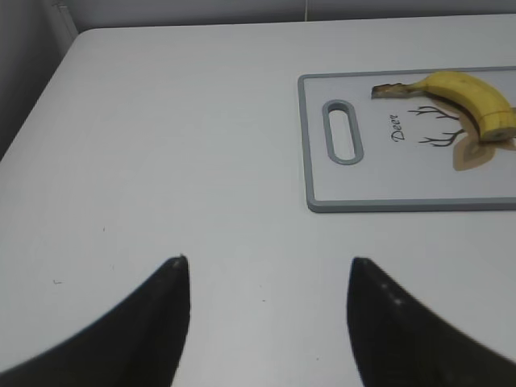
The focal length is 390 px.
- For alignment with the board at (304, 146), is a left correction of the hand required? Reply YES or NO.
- NO.
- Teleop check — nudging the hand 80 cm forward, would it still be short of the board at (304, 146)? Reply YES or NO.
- NO.
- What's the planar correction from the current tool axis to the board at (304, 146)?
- Right by 4.7 cm, down by 5.1 cm.
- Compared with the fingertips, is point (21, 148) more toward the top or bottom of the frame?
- Top.
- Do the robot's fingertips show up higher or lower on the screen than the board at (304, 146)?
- Lower.
